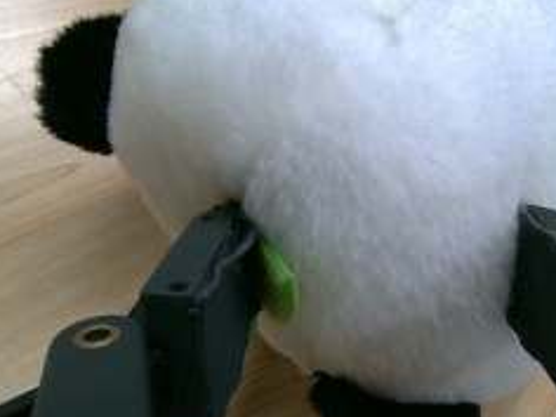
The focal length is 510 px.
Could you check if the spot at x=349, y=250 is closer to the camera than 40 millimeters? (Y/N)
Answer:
N
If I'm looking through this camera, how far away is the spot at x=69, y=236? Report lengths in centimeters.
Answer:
16.6 centimeters
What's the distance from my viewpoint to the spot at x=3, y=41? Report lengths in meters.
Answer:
0.212 meters
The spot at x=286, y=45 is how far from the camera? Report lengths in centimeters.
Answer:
8.9 centimeters
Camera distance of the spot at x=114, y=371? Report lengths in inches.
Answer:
2.4 inches
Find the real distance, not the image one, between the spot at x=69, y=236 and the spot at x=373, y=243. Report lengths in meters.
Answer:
0.115 meters
